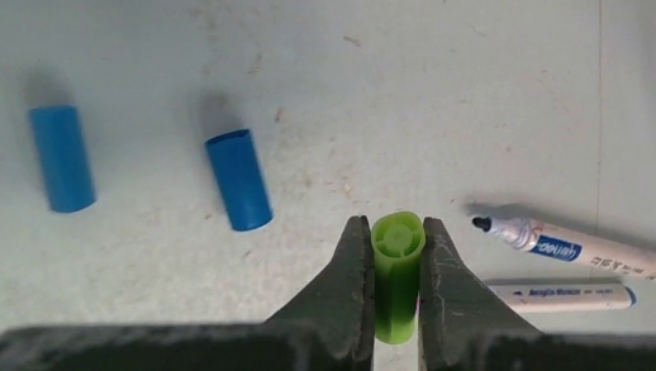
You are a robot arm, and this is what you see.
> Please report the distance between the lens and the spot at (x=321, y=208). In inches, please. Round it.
8 in
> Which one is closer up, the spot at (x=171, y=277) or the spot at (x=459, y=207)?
the spot at (x=171, y=277)
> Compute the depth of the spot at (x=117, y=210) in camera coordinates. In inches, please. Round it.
7 in
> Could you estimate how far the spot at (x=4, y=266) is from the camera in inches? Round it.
7 in
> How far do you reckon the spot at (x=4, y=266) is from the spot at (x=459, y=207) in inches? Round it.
6 in
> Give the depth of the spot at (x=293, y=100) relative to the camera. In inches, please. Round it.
8 in
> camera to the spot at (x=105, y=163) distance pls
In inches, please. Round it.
7 in
